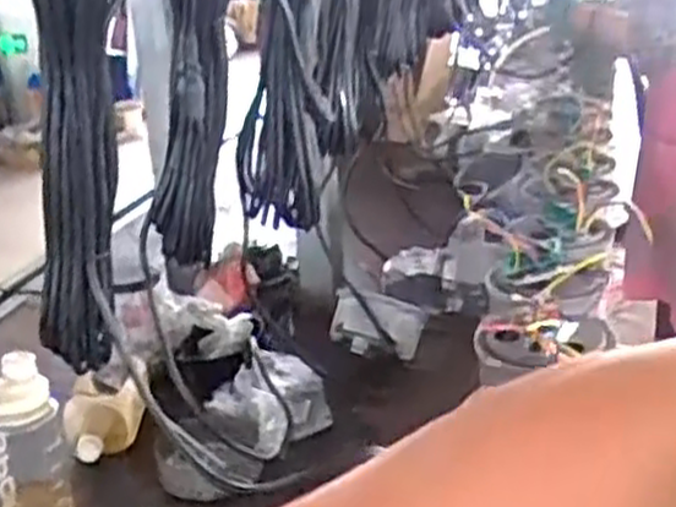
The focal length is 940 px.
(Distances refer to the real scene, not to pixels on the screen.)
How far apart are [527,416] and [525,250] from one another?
70.0 cm

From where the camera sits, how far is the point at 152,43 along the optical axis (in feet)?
4.96

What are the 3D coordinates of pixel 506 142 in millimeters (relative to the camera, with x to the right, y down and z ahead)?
(336, -222, 1938)

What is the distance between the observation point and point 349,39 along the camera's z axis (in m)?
1.50

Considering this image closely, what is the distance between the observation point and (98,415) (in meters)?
1.23

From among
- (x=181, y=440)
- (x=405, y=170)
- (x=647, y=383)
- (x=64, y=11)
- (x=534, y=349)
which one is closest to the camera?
(x=647, y=383)

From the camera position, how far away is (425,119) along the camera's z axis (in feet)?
8.80

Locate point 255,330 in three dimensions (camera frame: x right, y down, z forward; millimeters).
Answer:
(-127, 118, 1440)

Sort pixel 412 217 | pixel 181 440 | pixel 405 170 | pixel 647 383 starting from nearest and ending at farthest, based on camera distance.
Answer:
pixel 647 383 < pixel 181 440 < pixel 412 217 < pixel 405 170

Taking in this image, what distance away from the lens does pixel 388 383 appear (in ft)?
4.70

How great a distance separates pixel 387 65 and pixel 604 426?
5.244 ft

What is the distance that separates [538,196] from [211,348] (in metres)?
0.56

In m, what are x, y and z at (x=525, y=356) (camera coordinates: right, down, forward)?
(0.177, 0.098, 0.909)

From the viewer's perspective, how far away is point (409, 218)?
1.91 meters

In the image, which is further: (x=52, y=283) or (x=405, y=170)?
(x=405, y=170)

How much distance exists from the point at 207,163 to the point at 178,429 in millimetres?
436

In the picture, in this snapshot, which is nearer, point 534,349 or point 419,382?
point 534,349

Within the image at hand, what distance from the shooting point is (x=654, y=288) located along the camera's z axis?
2150mm

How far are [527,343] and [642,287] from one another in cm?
136.5

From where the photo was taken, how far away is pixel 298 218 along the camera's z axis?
127.3 cm

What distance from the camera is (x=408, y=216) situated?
1.89m

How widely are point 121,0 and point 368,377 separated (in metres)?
0.73
